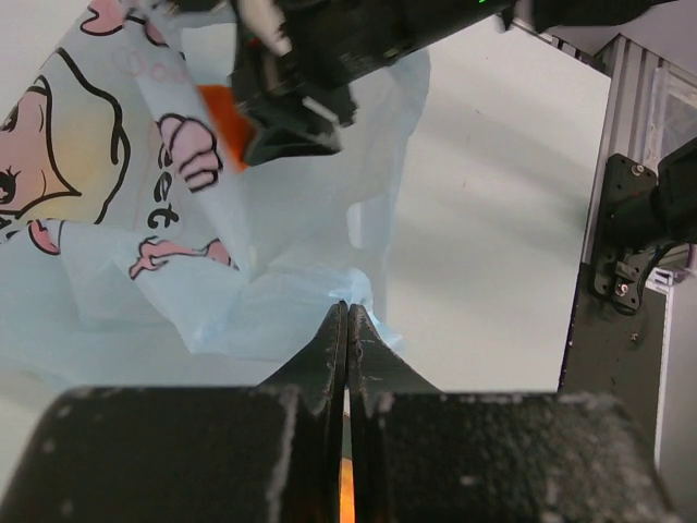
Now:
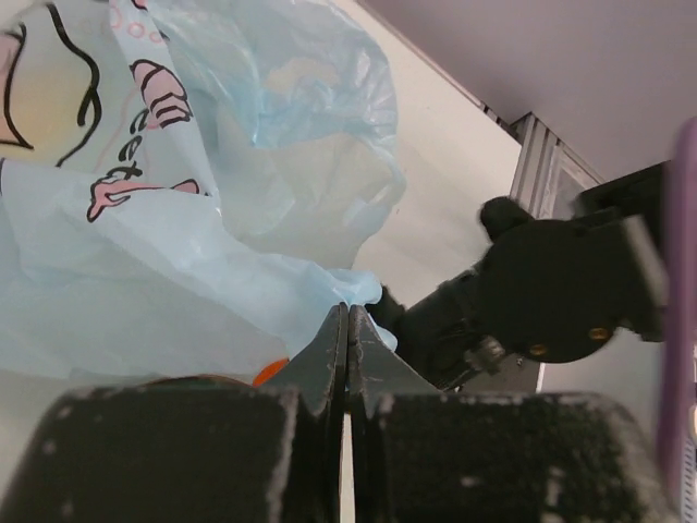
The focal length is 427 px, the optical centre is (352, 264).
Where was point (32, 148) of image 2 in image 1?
[80, 195]
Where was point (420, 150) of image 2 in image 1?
[484, 110]
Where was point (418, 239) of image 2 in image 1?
[493, 212]
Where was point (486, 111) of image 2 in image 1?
[560, 46]
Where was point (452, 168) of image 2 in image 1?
[525, 123]
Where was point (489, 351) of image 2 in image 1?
moved
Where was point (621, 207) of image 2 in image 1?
out of view
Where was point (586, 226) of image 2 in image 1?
moved
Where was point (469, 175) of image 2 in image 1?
[548, 127]
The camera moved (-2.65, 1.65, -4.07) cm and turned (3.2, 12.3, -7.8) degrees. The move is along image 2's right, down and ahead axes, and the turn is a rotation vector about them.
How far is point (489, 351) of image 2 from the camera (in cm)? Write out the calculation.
In image 1: it moved, so can't triangulate
Depth ≈ 23.7 cm
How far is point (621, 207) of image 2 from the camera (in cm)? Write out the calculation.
In image 1: out of view, so can't triangulate
Depth ≈ 21.5 cm
